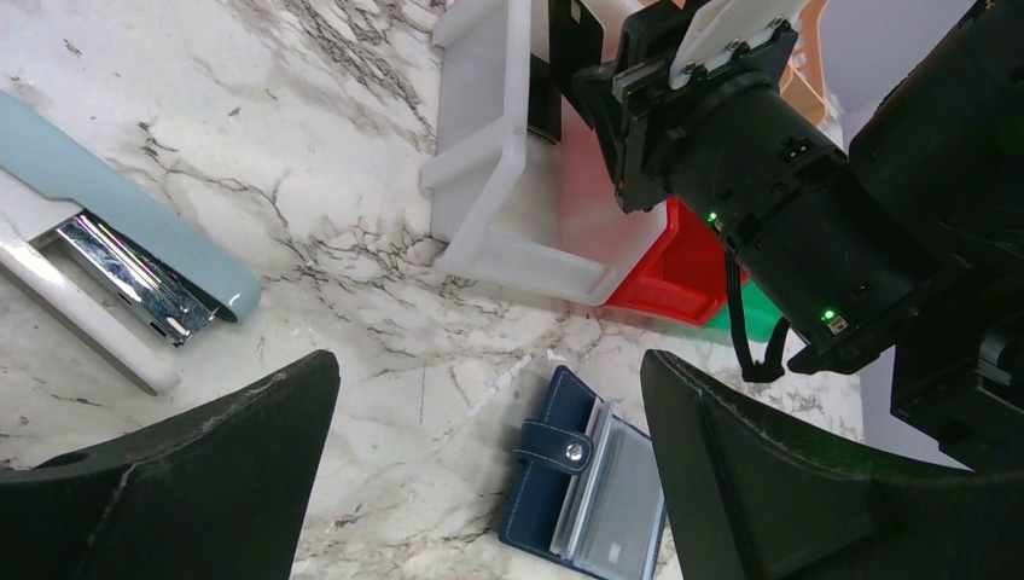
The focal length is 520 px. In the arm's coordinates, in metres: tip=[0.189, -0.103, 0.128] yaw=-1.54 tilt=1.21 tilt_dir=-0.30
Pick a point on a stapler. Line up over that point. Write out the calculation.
Stapler: at (73, 206)
Going straight down, the gripper lands at: (325, 380)
Error right in the image ≈ -0.097 m
Error up in the image ≈ 0.051 m
Image right, in the arm's axes = (cos(yaw), sin(yaw)) = (cos(-1.54), sin(-1.54)) = (0.031, -1.000)
Image up, in the arm's axes = (-sin(yaw), cos(yaw)) = (1.000, 0.031)
Move = error right × image right + error up × image up = -0.097 × (0.031, -1.000) + 0.051 × (1.000, 0.031) = (0.048, 0.099) m
New position = tip + move = (0.189, -0.103) + (0.048, 0.099) = (0.237, -0.004) m
Length of the move = √(0.048² + 0.099²) = 0.110 m
Lined up to begin with (within 0.02 m)? 0.110 ≥ 0.02, so no
